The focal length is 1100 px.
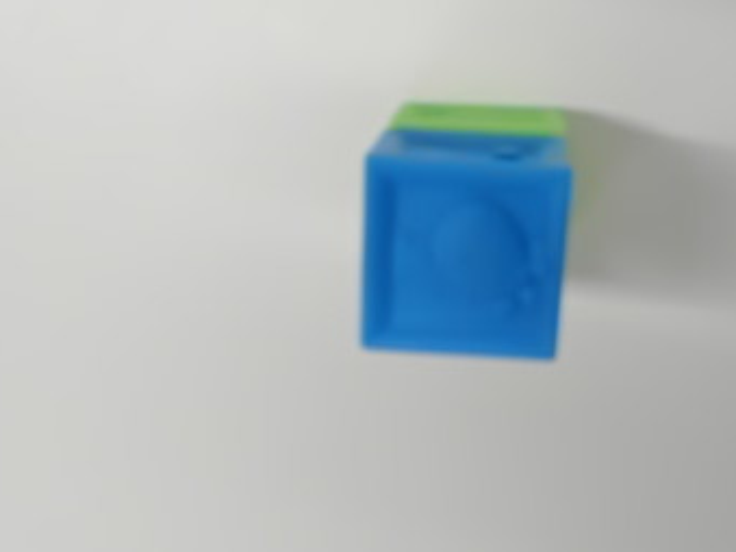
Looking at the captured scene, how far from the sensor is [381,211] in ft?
0.943

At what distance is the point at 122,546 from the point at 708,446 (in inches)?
9.08

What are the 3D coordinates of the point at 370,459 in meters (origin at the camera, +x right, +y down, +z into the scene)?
(0.001, 0.070, 0.420)

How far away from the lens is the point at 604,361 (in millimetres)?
400

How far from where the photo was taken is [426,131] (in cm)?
32.9

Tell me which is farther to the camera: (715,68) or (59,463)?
(59,463)

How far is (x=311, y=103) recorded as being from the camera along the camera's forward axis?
1.277 feet

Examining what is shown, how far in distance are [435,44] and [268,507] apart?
0.612 ft

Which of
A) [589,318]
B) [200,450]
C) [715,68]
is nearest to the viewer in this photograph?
[715,68]

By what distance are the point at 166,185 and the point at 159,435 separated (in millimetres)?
96

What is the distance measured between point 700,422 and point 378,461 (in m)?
0.123

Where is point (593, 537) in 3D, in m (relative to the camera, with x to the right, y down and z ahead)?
(0.088, 0.102, 0.419)

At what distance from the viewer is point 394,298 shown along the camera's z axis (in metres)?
0.294

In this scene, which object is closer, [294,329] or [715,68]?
[715,68]

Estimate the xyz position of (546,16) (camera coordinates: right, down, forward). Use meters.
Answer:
(0.060, -0.088, 0.373)

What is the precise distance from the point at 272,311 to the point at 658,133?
0.153 metres

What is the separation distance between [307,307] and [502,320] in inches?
5.10

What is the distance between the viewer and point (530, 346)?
0.292 metres

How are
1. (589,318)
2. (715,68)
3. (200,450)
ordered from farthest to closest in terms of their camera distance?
(200,450) → (589,318) → (715,68)

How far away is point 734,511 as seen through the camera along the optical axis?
0.410 metres

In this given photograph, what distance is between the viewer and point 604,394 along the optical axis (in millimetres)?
404

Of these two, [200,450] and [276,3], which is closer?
[276,3]

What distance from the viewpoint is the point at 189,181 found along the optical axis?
40.1 centimetres
